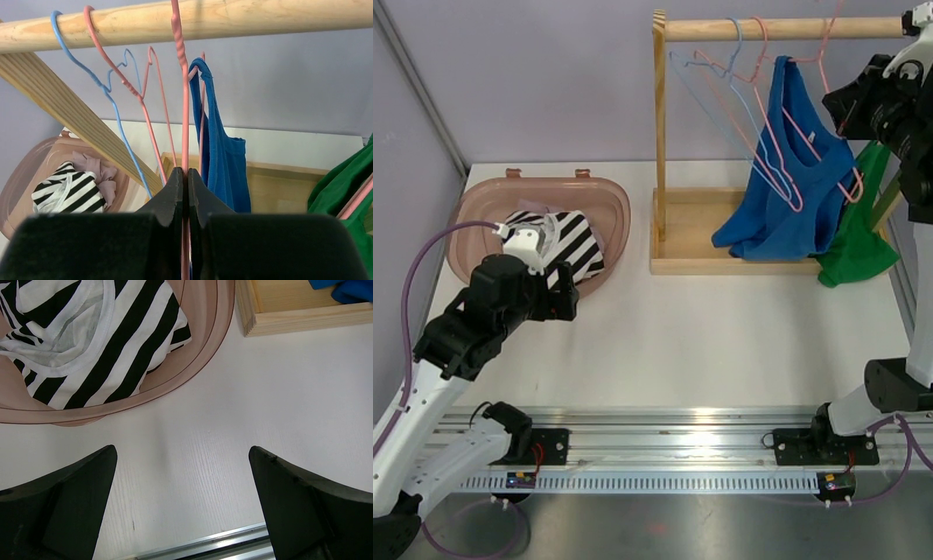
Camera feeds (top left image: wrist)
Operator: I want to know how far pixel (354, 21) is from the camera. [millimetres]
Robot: Roughly 128 mm
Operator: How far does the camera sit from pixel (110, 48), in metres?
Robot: Roughly 0.600 m
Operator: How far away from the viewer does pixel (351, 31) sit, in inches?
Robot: Roughly 16.6 in
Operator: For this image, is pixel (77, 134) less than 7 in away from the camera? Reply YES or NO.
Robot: NO
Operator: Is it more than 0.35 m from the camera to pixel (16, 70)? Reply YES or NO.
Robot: NO
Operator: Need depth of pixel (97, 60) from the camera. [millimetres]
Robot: Roughly 652 mm
